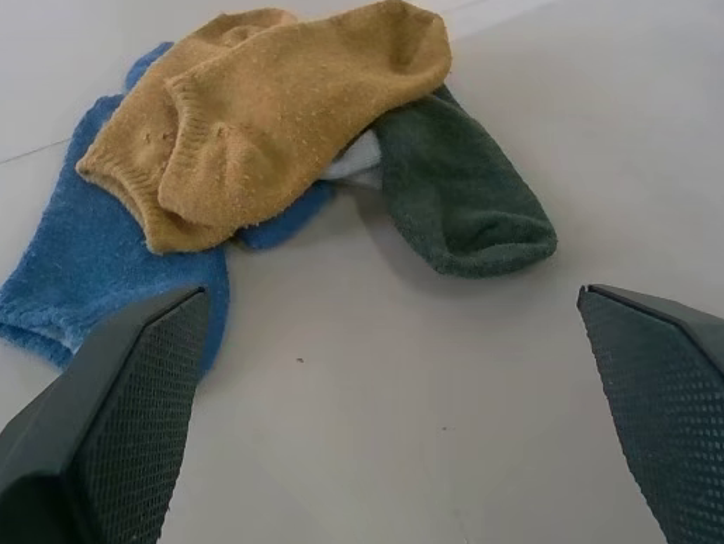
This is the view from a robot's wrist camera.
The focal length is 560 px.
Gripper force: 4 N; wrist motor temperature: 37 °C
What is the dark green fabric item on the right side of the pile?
A sock.

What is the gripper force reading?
4 N.

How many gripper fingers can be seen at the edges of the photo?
Two gripper fingers can be seen.

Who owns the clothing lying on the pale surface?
Can't tell from the photo.

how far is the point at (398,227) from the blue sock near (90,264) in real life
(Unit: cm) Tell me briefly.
Best guess: 12.3 cm.

